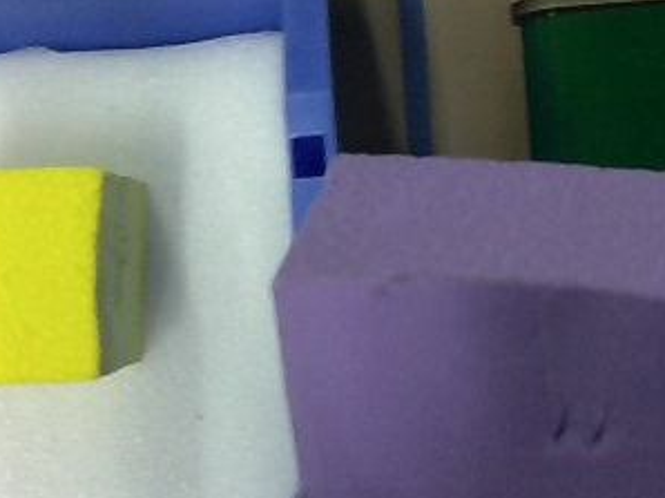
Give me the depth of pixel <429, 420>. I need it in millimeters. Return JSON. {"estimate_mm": 126}
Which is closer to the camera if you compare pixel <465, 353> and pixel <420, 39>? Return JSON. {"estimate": "pixel <465, 353>"}
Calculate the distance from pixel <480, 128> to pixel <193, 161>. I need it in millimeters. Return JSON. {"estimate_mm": 107}
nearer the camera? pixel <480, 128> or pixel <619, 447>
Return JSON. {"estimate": "pixel <619, 447>"}
